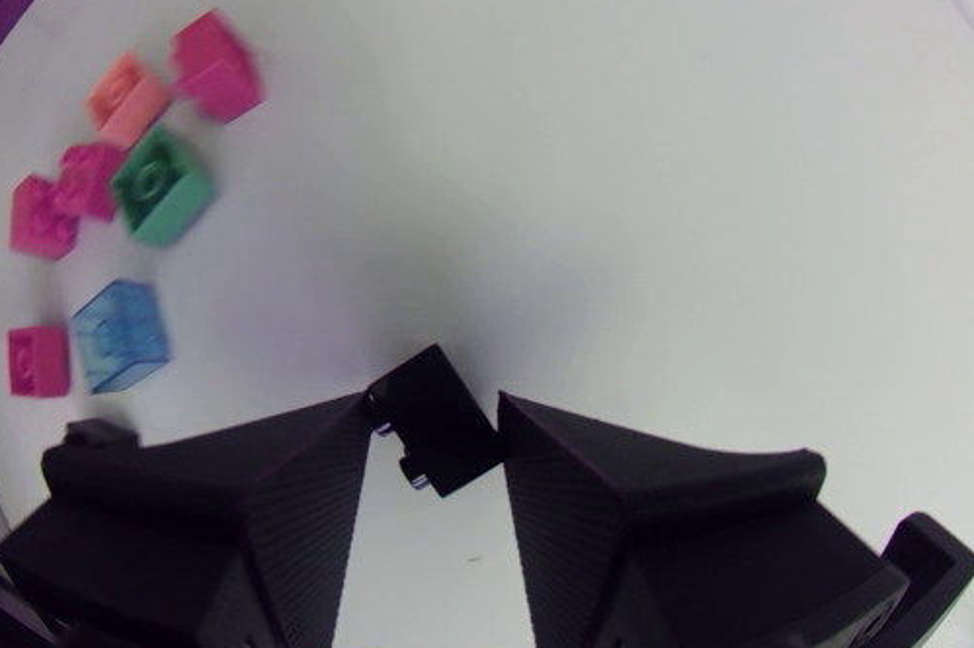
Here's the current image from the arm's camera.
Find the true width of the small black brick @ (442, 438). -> 0.019 meters
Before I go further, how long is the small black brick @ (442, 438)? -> 0.031 meters
